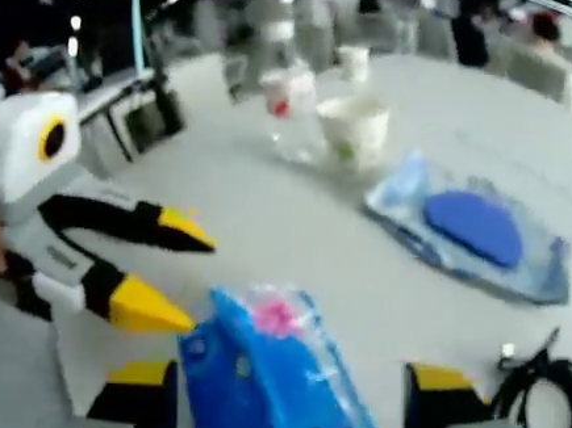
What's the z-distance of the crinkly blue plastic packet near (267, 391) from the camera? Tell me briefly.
Close to 12.9 cm.

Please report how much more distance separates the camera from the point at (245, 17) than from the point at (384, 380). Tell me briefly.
About 381.9 cm further away.

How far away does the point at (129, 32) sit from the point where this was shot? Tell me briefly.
Depth: 37.8 cm.

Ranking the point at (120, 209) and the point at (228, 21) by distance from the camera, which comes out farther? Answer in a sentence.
That would be the point at (228, 21).

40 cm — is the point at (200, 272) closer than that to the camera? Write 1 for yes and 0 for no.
1

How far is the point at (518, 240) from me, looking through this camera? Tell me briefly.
Somewhere near 18.8 cm.

